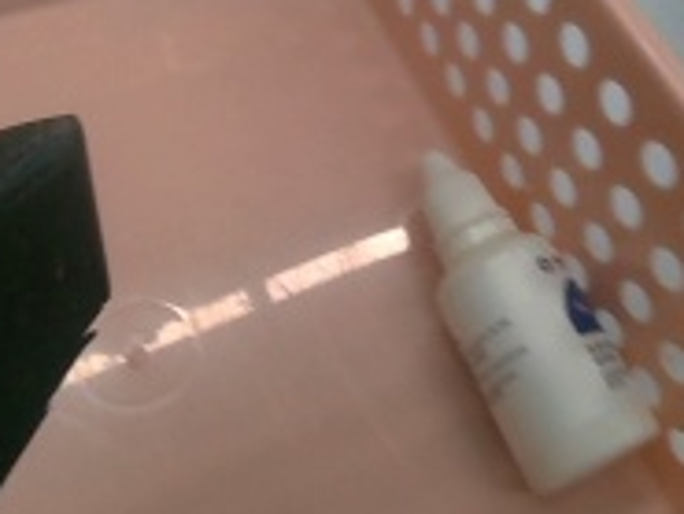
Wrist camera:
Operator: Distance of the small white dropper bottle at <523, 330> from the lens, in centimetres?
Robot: 16.9 cm.
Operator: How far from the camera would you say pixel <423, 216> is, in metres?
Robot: 0.212 m.
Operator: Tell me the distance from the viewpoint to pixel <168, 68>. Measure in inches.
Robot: 9.0 in.
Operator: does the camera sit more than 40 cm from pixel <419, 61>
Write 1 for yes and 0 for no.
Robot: 0
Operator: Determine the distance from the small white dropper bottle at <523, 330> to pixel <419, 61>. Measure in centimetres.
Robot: 9.0 cm.
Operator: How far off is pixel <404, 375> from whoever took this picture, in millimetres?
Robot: 194 mm.
